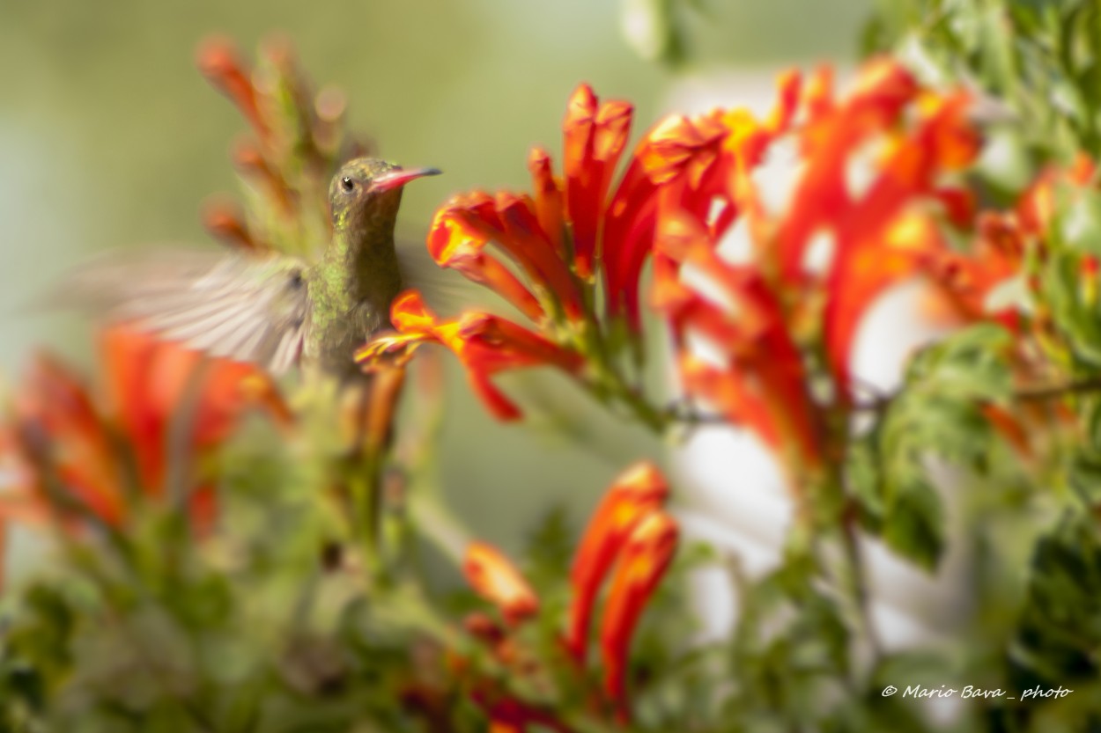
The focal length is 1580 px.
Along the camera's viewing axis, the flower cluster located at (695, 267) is 394 millimeters out.
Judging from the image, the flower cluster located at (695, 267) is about 172 millimeters long.
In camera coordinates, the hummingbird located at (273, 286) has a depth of 360 millimeters.
